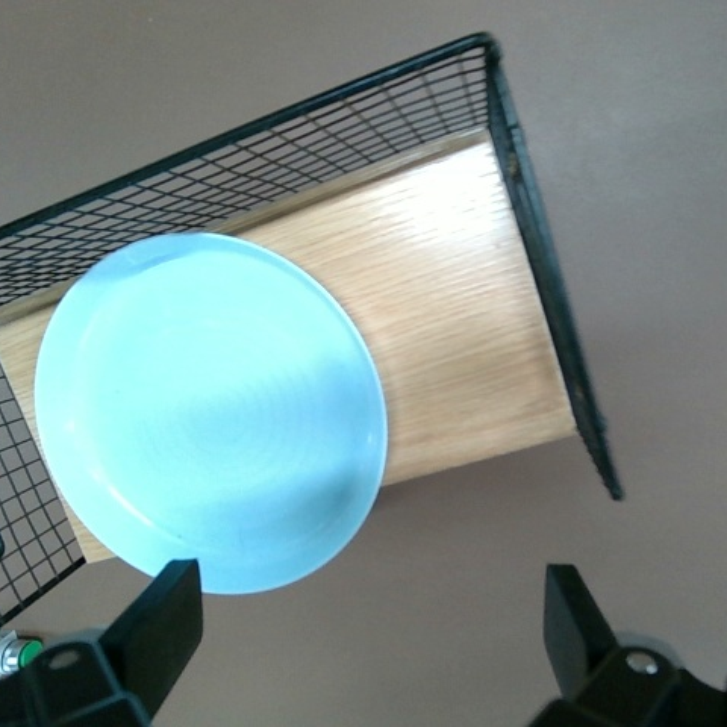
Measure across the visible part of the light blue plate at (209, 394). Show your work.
Physical span ≈ 18.6 cm
Edges: (38, 359), (383, 464)
Span in the image = √((383 - 38)² + (464 - 359)²) = 361 px
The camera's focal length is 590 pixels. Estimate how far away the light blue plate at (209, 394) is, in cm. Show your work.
Depth = focal length · physical span / span in the image = 590 · 18.6 / 361 = 30.4 cm
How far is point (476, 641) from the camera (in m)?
0.489
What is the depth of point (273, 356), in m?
0.297
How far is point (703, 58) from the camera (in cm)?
38.8
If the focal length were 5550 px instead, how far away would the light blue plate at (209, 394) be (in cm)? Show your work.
Depth = focal length · physical span / span in the image = 5550 · 18.6 / 361 = 286.0 cm
